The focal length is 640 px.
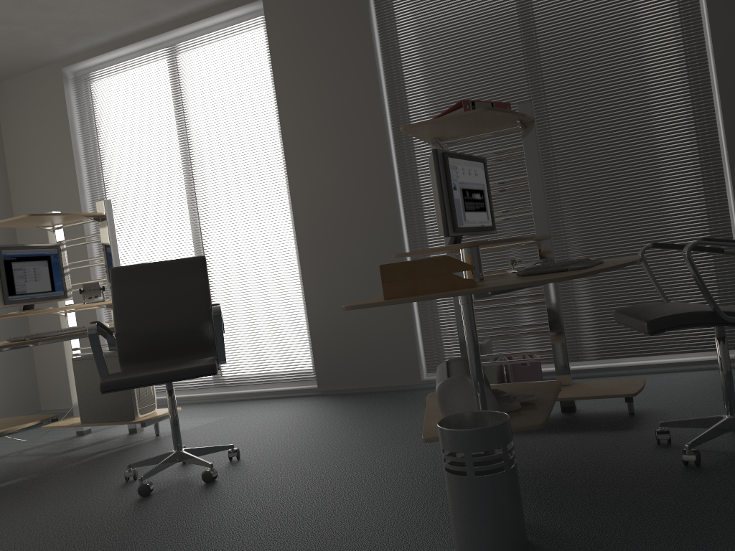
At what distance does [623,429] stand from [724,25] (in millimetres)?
2396

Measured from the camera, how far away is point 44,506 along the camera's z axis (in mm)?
2851

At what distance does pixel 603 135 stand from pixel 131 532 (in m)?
3.33

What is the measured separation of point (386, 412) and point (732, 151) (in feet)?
8.10

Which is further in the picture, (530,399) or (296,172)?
(296,172)

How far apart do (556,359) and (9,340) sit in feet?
9.47

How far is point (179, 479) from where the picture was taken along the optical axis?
9.74 feet

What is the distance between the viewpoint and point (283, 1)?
459 centimetres

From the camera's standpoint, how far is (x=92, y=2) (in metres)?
4.47

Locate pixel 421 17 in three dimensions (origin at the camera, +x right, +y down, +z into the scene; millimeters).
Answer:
(366, -1741, 4294)

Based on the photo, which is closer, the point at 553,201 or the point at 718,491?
the point at 718,491

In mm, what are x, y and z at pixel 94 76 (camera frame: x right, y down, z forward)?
(-2299, -1676, 5357)

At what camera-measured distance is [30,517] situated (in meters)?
2.71

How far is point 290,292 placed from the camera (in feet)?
16.1

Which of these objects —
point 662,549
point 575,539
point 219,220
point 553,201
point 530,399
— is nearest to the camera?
point 662,549

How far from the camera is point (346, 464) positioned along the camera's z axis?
283 centimetres

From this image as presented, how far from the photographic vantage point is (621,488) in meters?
2.11

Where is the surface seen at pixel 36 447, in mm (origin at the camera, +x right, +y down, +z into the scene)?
(-2188, 1138, 4214)

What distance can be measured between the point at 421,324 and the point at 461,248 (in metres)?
1.94

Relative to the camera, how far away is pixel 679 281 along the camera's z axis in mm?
3789

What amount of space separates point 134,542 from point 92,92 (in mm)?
4297

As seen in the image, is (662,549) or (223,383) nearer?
(662,549)

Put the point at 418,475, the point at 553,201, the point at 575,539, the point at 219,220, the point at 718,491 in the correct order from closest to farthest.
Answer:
the point at 575,539, the point at 718,491, the point at 418,475, the point at 553,201, the point at 219,220
